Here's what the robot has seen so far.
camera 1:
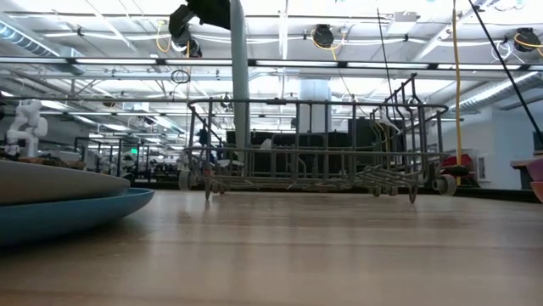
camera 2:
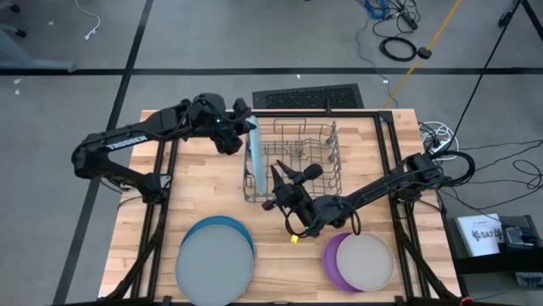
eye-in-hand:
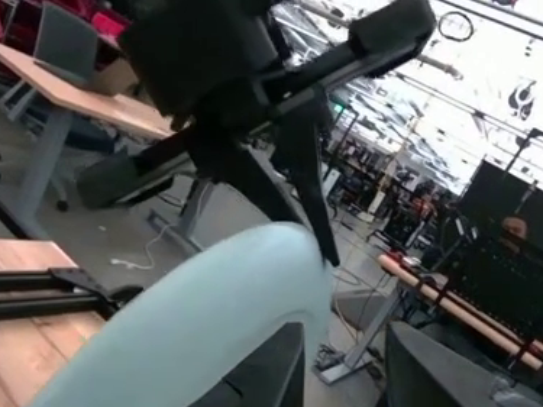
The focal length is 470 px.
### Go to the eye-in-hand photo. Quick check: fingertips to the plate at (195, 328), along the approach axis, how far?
3.4 cm

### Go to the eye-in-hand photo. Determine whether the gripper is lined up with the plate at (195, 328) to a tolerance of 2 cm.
nope

